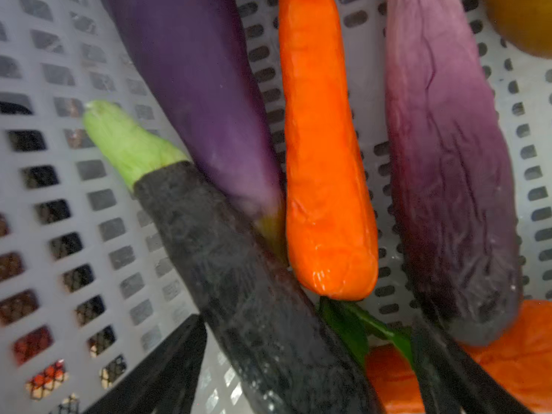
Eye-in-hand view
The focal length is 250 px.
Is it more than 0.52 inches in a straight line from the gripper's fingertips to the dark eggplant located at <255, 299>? yes
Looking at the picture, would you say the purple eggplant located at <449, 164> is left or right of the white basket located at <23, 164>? right
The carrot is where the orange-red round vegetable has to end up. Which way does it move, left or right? left
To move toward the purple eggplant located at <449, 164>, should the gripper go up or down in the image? up
